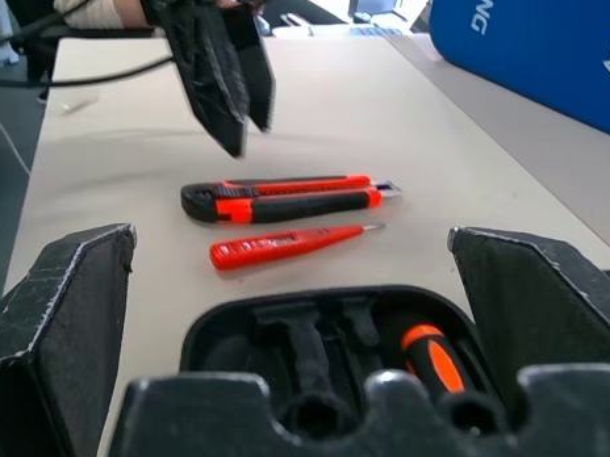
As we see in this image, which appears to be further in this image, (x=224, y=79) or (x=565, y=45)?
(x=565, y=45)

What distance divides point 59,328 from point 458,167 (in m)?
0.406

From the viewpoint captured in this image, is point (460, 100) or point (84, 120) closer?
point (84, 120)

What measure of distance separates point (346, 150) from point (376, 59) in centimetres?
22.4

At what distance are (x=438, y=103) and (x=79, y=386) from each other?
1.677ft

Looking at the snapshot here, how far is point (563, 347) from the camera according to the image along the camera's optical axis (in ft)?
0.235

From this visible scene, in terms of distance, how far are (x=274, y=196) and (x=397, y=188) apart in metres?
0.096

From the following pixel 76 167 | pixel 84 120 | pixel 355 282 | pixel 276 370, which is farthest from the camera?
pixel 84 120

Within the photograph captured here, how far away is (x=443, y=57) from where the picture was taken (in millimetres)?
627

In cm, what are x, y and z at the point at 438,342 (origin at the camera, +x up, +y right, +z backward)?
(-5.3, 6.3, -25.1)

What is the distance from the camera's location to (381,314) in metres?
0.273

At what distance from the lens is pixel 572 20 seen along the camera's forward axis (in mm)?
500

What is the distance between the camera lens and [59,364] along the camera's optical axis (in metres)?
0.061

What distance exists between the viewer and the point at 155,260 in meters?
0.309

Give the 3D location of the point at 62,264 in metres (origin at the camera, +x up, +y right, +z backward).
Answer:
(-0.005, -0.033, -0.069)

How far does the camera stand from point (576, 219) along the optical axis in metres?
0.390

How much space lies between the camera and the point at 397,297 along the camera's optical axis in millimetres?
272

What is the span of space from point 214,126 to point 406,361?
157mm

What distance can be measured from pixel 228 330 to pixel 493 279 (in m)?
0.178

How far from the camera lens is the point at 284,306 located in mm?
258

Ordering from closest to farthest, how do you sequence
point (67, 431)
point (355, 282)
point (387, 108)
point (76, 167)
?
point (67, 431) < point (355, 282) < point (76, 167) < point (387, 108)

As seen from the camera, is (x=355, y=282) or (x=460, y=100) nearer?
(x=355, y=282)

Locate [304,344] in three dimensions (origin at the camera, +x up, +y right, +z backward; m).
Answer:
(-0.054, 0.000, -0.245)
